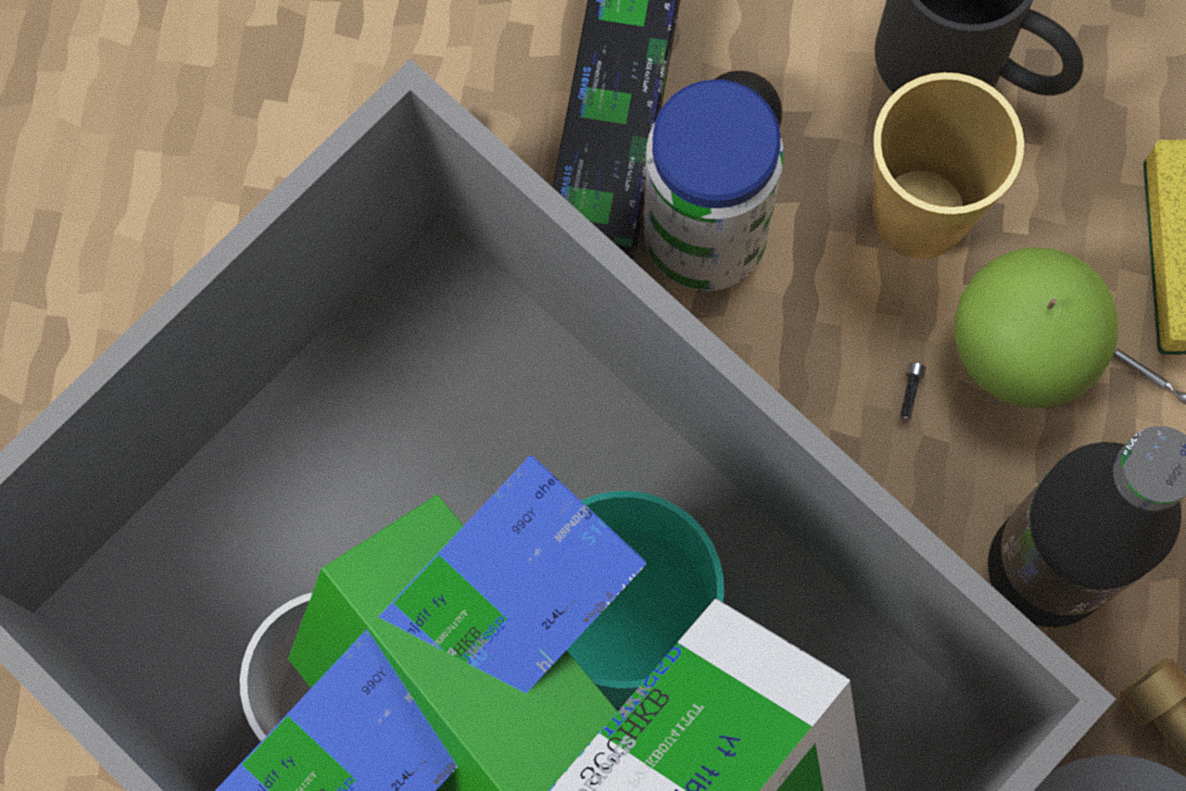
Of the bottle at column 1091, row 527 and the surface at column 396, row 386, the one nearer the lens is the bottle at column 1091, row 527.
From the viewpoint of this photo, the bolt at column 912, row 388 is 109.3 cm away.
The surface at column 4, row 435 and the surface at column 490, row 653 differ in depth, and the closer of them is the surface at column 490, row 653.
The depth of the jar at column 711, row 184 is 98.2 cm.
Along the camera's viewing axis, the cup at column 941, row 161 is 110.9 cm out.
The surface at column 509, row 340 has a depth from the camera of 110.6 cm.
